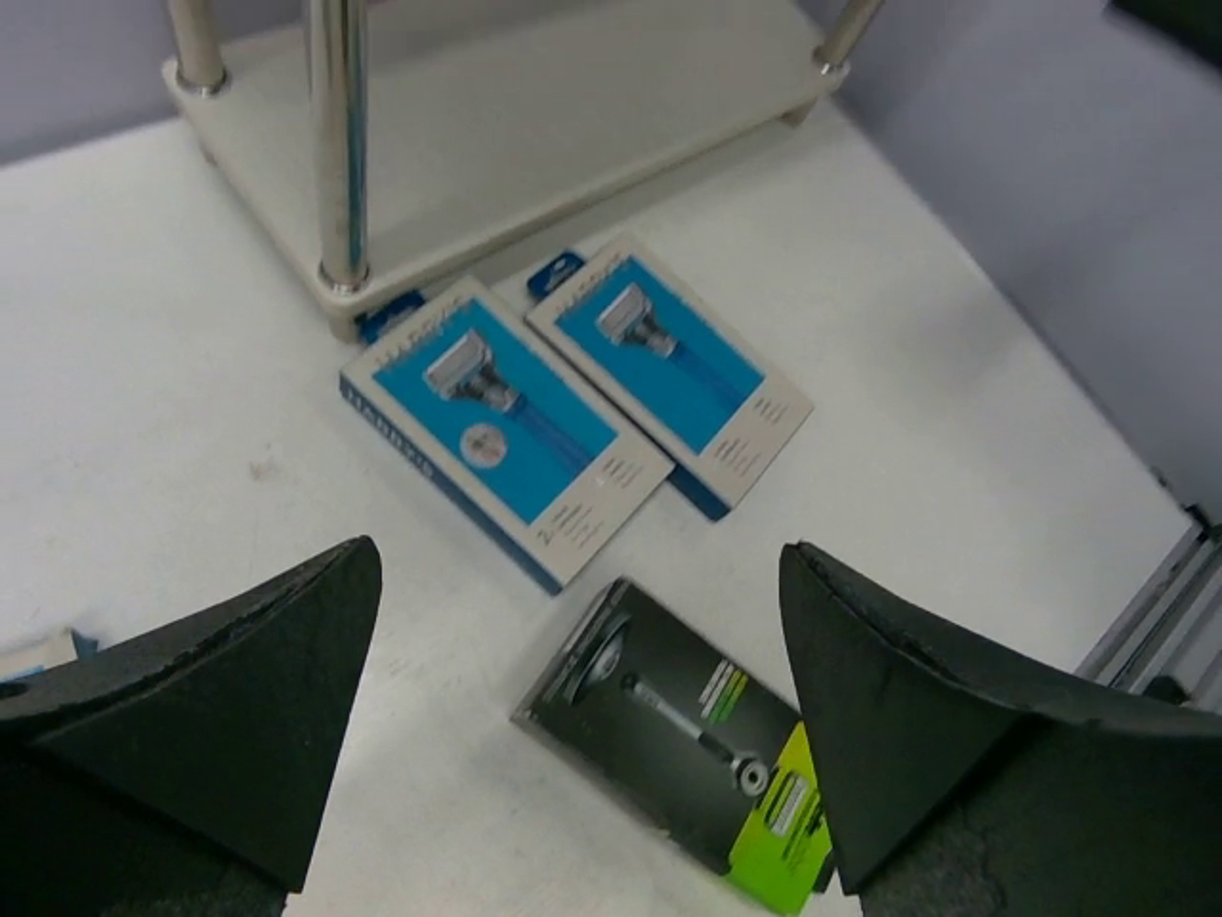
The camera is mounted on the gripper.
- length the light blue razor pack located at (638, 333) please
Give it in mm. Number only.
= 210
